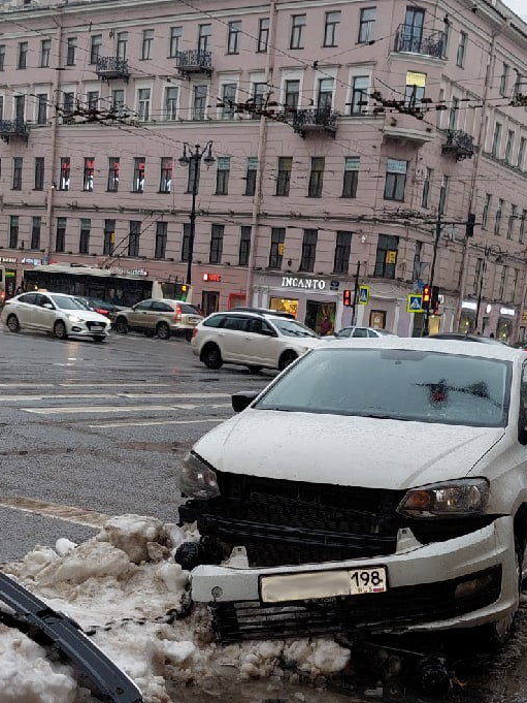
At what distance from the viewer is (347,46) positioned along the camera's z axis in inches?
2220

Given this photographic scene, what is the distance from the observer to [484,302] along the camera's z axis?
6260 centimetres

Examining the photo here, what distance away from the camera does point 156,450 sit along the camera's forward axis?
1178cm

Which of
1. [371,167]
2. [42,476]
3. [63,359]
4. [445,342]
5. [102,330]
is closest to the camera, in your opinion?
[445,342]

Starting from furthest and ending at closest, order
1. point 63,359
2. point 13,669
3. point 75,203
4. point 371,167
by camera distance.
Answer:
point 75,203, point 371,167, point 63,359, point 13,669

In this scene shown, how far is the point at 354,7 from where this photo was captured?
5586cm

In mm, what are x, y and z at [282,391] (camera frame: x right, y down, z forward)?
(111, 245, 6334)

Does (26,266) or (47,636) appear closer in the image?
(47,636)

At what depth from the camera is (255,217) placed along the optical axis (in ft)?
197

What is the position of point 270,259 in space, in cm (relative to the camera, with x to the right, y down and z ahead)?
(44, -480, 5934)

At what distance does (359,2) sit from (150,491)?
50.3 m

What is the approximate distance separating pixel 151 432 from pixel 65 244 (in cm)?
5788

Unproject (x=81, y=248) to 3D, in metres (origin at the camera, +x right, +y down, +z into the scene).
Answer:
(-11.19, -6.15, 68.86)

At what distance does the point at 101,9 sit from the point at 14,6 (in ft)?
24.8

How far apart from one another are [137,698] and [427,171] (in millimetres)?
53906

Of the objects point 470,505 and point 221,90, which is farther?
point 221,90

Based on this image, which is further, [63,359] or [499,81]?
[499,81]

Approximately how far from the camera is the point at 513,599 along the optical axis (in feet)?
16.9

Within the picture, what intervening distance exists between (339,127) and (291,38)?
18.4 ft

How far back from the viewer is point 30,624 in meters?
4.43

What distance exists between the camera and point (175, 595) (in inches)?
213

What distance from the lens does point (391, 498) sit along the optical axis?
4.82m

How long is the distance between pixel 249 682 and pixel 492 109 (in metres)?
59.8
